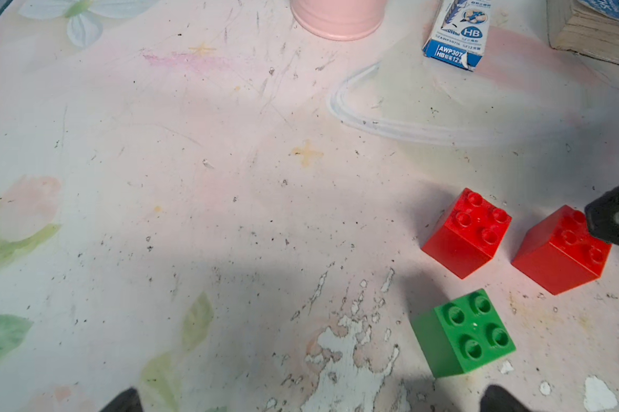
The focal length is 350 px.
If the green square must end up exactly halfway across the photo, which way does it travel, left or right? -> left
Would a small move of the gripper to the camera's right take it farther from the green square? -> no
